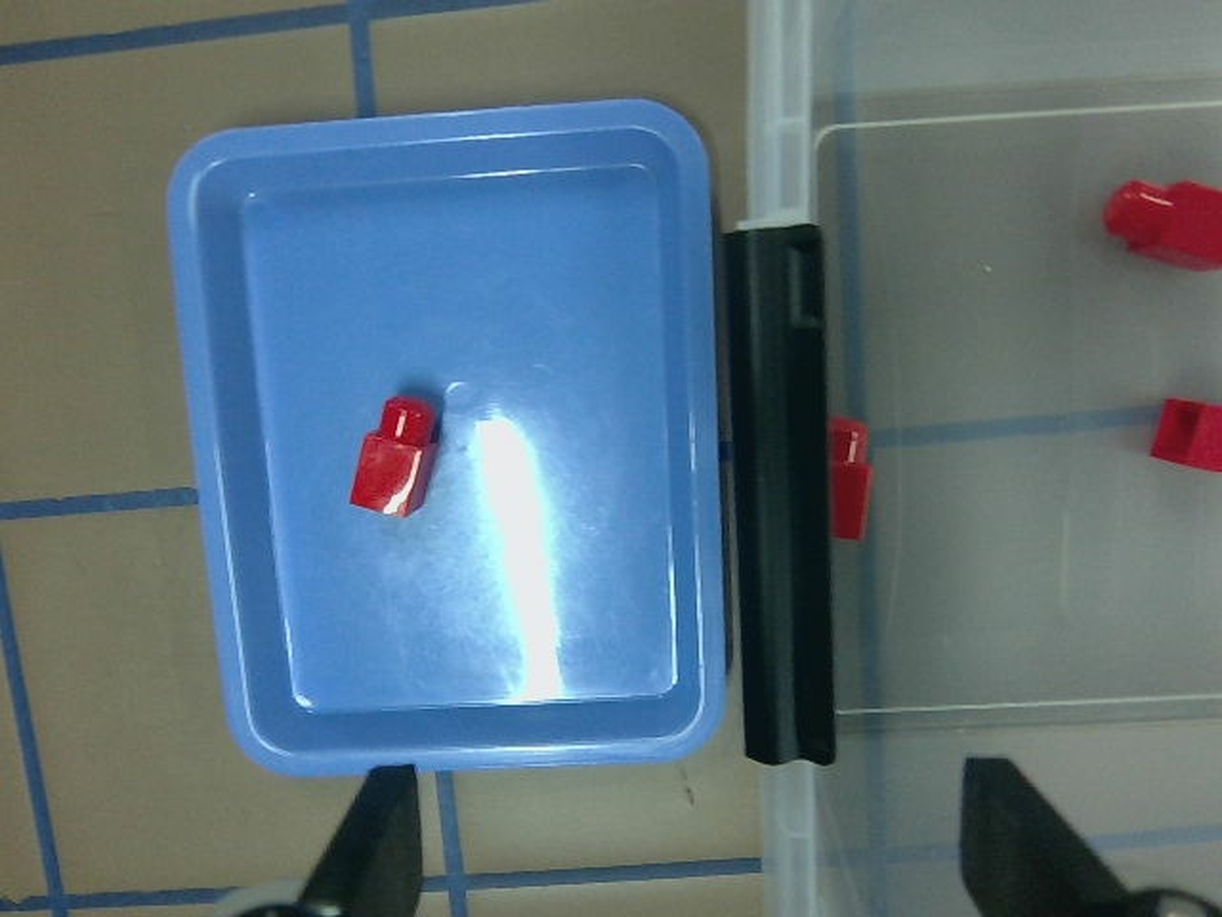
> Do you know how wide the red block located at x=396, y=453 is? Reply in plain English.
3.5 centimetres or so.
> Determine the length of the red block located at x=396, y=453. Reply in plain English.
I'd guess 5.9 centimetres.
